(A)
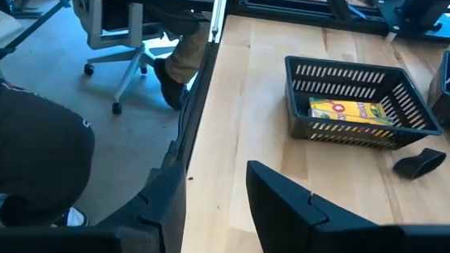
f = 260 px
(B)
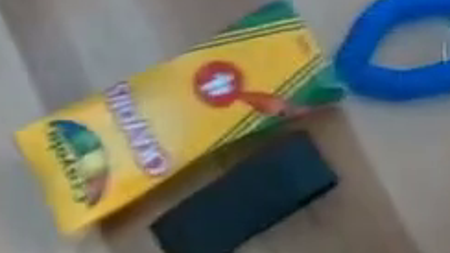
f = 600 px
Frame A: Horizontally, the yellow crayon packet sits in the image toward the right.
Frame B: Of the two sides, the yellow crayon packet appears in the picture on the left.
